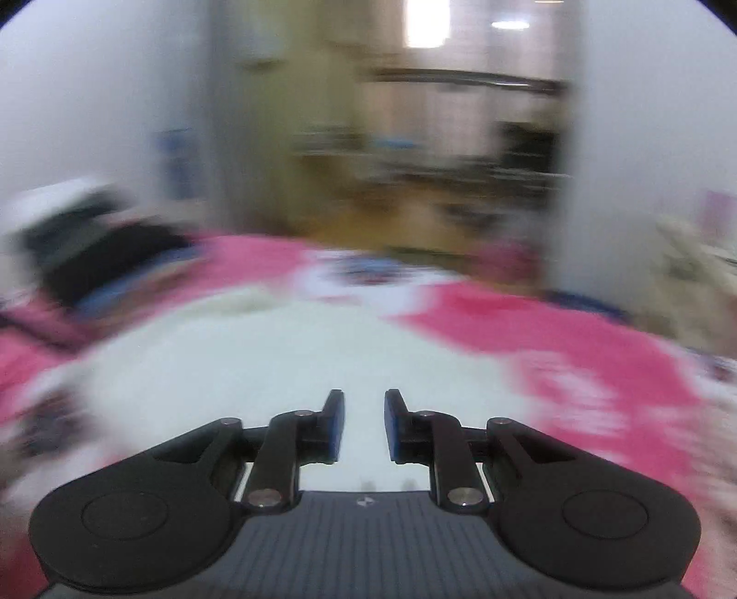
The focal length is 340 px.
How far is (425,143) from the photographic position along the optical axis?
2.629 metres

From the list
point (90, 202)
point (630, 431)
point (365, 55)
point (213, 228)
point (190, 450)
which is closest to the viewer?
point (190, 450)

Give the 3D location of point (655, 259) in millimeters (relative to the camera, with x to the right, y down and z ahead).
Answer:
(949, -195, 823)

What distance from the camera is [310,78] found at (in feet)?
5.543

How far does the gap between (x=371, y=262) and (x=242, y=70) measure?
1.479 meters

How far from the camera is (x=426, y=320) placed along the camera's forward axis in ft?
1.333

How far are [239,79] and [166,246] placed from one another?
1.370 meters

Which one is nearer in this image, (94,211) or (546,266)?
(94,211)

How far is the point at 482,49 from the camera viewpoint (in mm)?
2008

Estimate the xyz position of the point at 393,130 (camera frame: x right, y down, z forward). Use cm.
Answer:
(23.7, -164.4, 267.6)

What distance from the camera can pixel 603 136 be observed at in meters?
0.849

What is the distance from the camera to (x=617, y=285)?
1066 mm

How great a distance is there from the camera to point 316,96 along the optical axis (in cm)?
178.5

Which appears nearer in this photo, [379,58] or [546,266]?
[546,266]

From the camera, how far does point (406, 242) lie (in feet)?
5.718

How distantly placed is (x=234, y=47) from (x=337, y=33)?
0.817 meters

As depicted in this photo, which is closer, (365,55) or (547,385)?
(547,385)

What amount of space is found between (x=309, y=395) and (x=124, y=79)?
66.95 inches

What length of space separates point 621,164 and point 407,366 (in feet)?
3.761

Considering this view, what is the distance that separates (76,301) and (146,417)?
0.723 feet

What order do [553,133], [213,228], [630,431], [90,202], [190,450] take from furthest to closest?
[213,228]
[553,133]
[90,202]
[630,431]
[190,450]

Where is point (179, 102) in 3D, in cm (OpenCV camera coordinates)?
(-93.6, -108.6, 128.9)

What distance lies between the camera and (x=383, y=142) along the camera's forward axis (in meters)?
1.778
